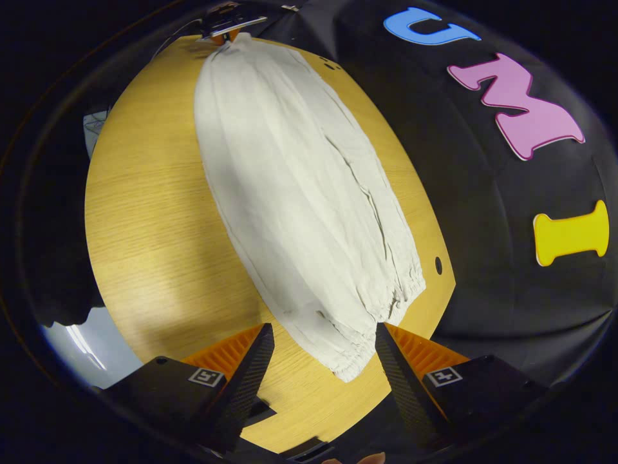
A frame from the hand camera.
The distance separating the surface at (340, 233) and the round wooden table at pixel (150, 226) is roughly 21.2 cm.
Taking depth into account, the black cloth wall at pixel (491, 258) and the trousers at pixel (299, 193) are 80.7 cm apart.
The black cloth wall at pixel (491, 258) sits 56.4 cm from the camera.
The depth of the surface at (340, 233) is 26.0 cm.
